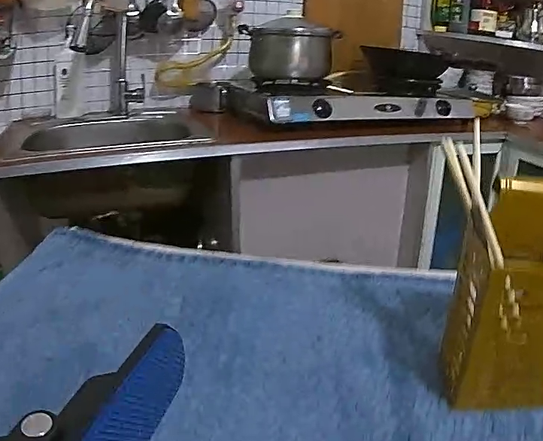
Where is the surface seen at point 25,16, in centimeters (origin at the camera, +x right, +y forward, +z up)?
(-82.2, 123.4, 61.5)

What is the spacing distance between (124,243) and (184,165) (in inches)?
23.41

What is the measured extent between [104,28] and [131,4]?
0.134 m

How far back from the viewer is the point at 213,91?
1.443m

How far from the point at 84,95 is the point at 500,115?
1.540m

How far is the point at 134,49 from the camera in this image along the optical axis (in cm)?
136.7

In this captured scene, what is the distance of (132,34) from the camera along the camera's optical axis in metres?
1.315

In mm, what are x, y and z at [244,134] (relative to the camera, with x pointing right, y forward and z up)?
(-69, 1141, 211)

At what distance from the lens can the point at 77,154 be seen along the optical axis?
94.7cm

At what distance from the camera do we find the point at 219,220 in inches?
46.57

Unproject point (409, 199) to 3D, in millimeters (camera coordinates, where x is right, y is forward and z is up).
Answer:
(422, 1383, 65)

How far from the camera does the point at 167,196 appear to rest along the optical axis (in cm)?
112.6

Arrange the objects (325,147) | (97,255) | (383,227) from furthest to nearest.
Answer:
(383,227)
(325,147)
(97,255)

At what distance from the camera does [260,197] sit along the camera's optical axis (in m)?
1.165

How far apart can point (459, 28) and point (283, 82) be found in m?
0.896

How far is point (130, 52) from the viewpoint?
53.75 inches

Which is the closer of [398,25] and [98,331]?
[98,331]

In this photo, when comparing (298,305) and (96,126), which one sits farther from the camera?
(96,126)

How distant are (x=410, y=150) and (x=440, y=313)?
96.4 centimetres

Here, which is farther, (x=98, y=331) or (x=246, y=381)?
(x=98, y=331)

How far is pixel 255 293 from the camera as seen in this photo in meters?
0.473

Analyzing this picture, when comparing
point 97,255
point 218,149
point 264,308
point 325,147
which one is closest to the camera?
point 264,308

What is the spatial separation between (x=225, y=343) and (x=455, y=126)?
1.176 m
